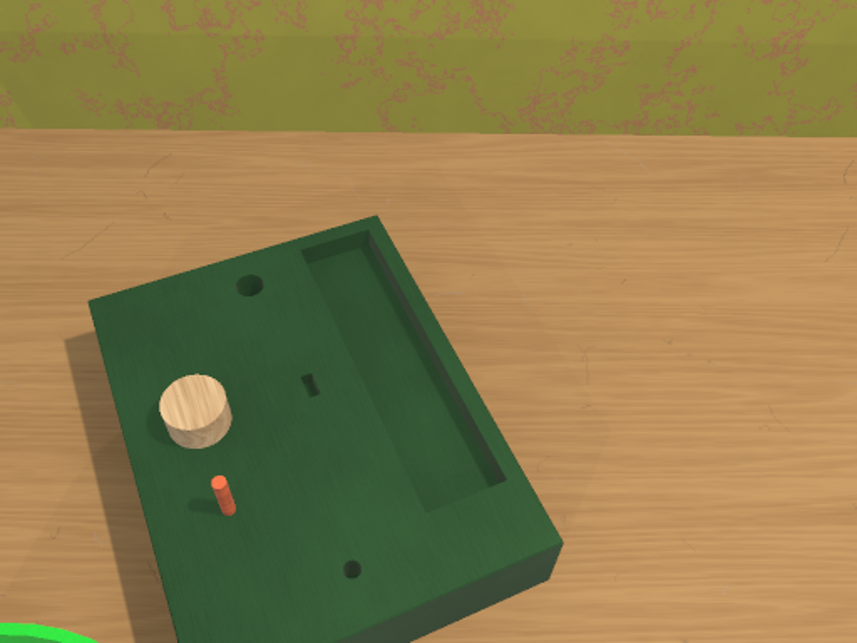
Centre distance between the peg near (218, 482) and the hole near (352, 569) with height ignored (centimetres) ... 5 cm
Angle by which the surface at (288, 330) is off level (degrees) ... 0°
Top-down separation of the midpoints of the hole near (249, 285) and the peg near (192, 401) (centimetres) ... 7 cm
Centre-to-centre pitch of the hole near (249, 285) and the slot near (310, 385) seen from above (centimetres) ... 6 cm
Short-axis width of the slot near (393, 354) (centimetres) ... 3 cm
